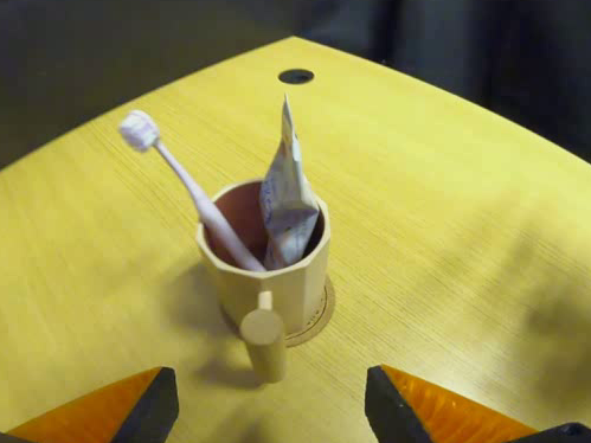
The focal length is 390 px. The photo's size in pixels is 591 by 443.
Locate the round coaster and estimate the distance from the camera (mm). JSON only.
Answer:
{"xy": [322, 320], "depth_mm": 277}

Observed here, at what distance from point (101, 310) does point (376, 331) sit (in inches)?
8.64

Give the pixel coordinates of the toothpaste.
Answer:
(288, 188)

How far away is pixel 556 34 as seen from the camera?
53.4 centimetres

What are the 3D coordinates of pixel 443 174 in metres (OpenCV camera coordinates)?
(0.159, -0.056, 0.382)

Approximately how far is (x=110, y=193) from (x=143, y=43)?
8.94 inches

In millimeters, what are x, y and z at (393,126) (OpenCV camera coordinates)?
(122, -132, 443)

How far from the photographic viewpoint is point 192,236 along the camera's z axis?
33.0 cm

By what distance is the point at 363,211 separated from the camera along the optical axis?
350 mm

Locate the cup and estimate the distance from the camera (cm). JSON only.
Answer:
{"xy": [270, 283], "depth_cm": 19.1}

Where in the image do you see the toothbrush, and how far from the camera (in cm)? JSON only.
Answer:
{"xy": [190, 188], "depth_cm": 19.1}

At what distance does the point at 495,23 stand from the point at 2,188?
924 mm

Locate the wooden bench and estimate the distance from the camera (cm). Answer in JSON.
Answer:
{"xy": [487, 248], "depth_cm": 31.8}

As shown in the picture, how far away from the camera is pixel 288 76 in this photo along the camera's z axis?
0.529m

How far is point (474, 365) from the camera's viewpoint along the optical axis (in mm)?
246

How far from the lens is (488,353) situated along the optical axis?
252 millimetres

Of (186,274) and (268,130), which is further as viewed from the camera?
(268,130)

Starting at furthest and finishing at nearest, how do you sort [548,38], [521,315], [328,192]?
[548,38]
[328,192]
[521,315]

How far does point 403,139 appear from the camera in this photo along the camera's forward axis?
0.424m

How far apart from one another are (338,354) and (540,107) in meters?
0.758

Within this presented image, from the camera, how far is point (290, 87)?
506mm

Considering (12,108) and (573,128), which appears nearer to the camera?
(12,108)
